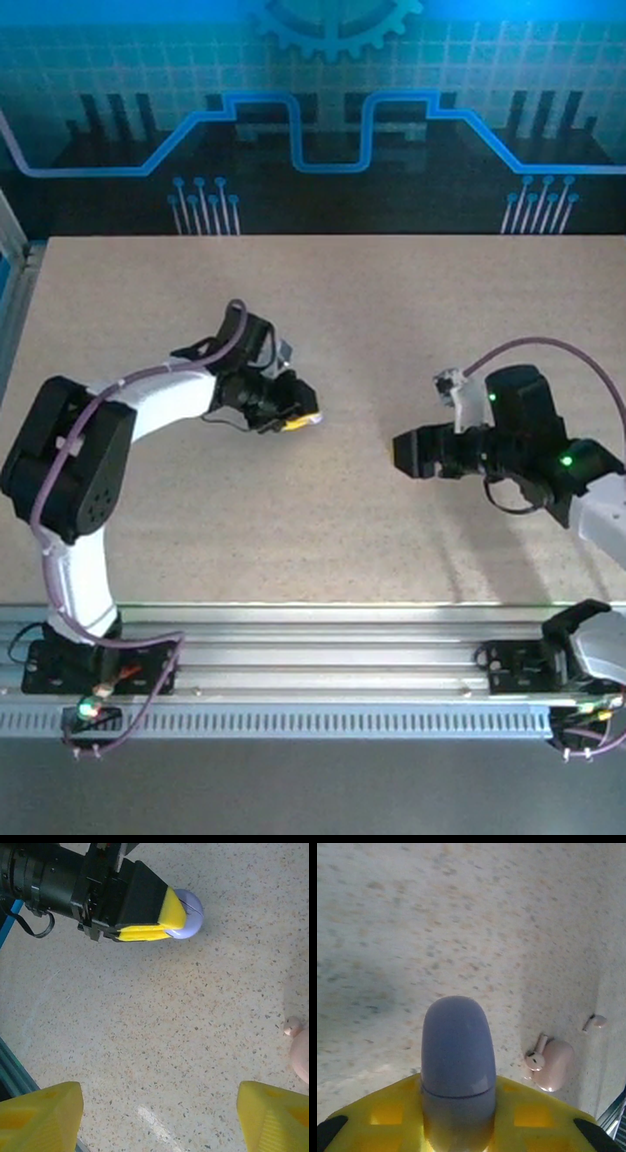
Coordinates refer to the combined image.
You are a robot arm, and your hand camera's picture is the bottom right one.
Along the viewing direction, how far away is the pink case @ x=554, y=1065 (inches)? roughly 8.7 inches
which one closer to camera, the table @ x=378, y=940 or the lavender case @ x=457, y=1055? the lavender case
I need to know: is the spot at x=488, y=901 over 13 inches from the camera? no
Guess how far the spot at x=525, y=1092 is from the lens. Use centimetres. roughly 7.4 centimetres
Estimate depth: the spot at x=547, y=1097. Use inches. roughly 2.8 inches
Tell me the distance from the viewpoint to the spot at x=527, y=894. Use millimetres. roughly 161 millimetres
